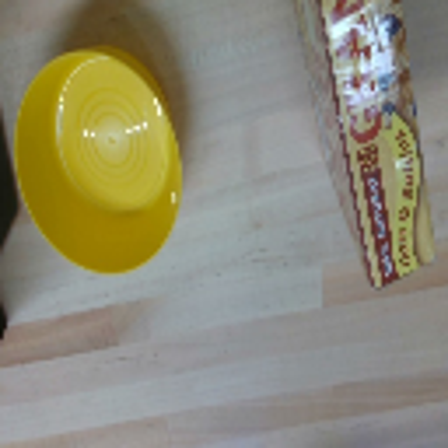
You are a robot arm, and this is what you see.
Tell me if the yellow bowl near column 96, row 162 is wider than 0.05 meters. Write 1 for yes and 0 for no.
1
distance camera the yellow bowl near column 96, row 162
34.9 centimeters
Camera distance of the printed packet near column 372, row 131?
21.8 centimeters
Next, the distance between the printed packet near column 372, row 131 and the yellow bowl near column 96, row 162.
22.1 centimeters
